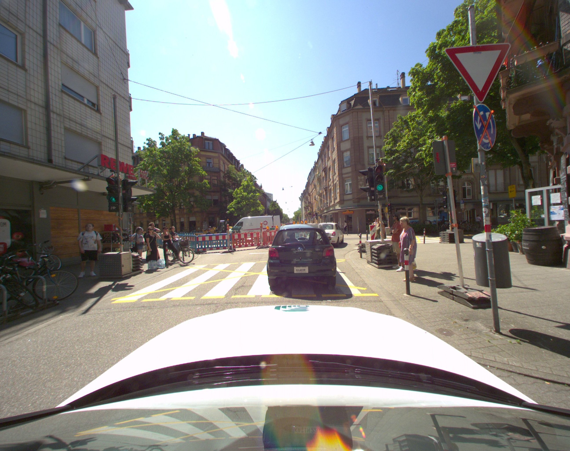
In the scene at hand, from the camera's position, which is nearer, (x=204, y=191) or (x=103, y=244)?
(x=103, y=244)

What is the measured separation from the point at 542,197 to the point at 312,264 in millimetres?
8040

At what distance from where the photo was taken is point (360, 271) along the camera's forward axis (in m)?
6.52

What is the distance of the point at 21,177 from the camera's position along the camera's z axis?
750 cm

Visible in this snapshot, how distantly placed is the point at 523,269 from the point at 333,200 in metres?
28.2

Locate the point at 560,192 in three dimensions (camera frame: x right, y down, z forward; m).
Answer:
(6.54, -0.76, 5.14)

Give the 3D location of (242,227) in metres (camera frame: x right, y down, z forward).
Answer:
(-5.52, 0.41, 25.19)

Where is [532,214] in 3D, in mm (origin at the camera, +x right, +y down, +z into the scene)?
(8180, -334, 7156)

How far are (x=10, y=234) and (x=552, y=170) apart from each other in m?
16.3

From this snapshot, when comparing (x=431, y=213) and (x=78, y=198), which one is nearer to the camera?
(x=78, y=198)

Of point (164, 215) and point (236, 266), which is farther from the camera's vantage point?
point (164, 215)

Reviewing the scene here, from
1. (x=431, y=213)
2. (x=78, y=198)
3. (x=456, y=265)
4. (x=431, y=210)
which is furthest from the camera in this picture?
(x=431, y=213)

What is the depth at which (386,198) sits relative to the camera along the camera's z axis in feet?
88.6

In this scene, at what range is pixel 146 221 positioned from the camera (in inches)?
1817

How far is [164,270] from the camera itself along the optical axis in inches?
315

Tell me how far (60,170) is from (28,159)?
3.09ft

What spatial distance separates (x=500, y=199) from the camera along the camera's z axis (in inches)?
1004

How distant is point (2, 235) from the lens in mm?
7130

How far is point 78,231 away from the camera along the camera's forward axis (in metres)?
9.67

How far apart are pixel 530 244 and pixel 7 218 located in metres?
16.1

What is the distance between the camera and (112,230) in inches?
432

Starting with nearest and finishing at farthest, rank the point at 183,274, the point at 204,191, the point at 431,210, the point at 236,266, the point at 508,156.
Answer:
the point at 183,274 < the point at 236,266 < the point at 508,156 < the point at 431,210 < the point at 204,191

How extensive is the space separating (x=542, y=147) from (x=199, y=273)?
34.1ft
